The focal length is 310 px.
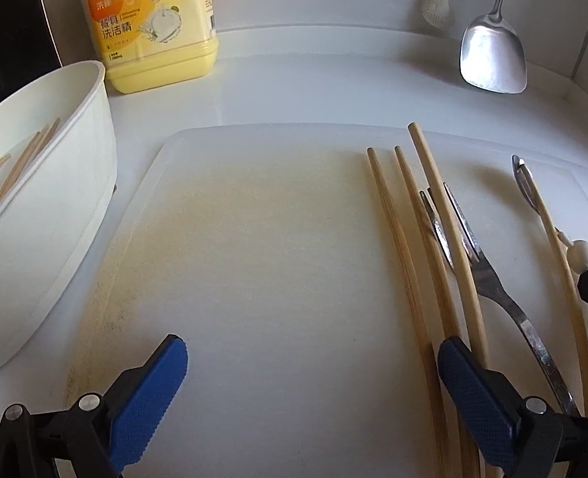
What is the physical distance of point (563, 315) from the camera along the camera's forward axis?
0.111 meters

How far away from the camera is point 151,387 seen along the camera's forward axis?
79 millimetres

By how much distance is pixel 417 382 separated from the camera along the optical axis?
0.104 m

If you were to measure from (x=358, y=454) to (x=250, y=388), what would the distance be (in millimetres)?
47

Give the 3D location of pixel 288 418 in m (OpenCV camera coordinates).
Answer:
(-0.003, 0.065, 0.100)

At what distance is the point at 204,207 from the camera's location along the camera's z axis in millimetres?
166

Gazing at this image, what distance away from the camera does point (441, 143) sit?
197 mm

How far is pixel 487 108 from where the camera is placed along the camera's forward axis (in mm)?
260

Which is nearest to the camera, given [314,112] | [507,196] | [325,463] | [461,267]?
[325,463]

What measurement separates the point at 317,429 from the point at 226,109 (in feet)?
0.822

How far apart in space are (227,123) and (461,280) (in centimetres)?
20.7

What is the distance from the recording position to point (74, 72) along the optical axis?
199 millimetres

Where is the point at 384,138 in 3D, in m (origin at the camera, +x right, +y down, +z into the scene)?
(0.061, -0.069, 0.198)

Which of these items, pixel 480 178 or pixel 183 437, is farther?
pixel 480 178

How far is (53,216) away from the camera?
11.9 cm

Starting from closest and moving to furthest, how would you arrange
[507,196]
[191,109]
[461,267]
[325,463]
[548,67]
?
1. [325,463]
2. [461,267]
3. [507,196]
4. [191,109]
5. [548,67]

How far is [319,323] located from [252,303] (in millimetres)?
29

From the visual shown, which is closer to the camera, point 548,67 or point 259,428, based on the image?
point 259,428

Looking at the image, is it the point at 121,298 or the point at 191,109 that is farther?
the point at 191,109

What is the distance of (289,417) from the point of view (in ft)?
0.327

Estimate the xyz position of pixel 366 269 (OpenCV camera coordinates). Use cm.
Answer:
(3.3, 1.3, 13.7)

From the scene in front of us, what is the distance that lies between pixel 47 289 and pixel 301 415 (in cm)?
14.2

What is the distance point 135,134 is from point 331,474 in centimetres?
28.4
